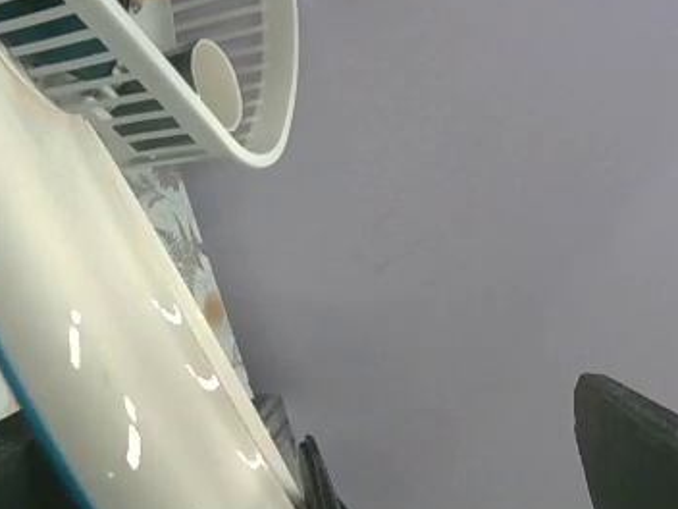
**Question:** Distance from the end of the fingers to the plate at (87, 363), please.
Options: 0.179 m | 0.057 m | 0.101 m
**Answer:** 0.057 m

